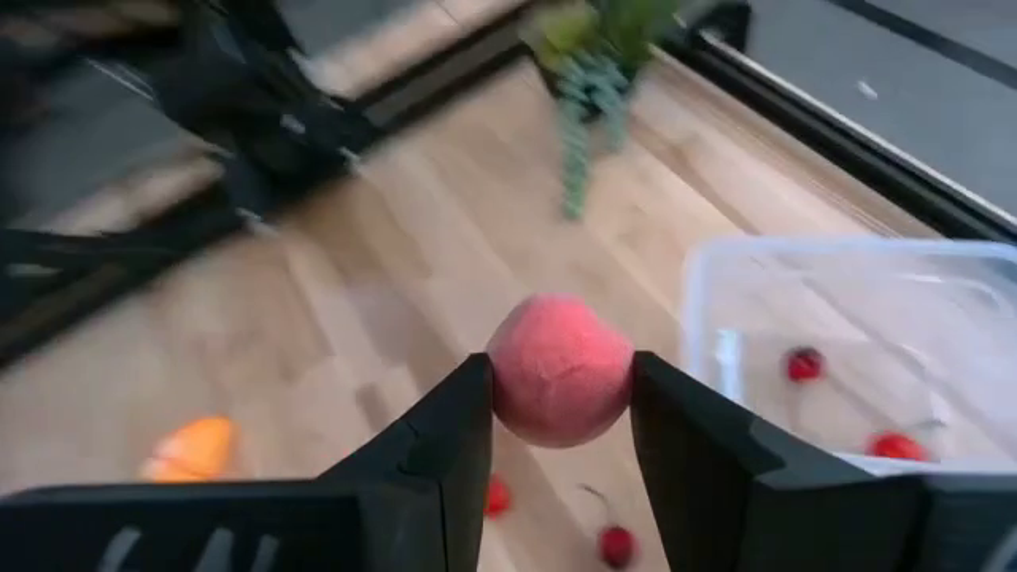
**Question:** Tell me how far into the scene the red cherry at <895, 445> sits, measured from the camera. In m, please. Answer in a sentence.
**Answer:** The estimated depth of the red cherry at <895, 445> from the camera is 0.289 m.

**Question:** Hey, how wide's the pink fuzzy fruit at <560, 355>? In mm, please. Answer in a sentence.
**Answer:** The breadth of the pink fuzzy fruit at <560, 355> is about 30 mm.

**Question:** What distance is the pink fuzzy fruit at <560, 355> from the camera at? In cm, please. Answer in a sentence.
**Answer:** Along the camera's viewing axis, the pink fuzzy fruit at <560, 355> is 9.7 cm out.

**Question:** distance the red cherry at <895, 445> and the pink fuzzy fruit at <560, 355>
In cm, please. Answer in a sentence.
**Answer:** The actual distance between the red cherry at <895, 445> and the pink fuzzy fruit at <560, 355> is close to 29.1 cm.

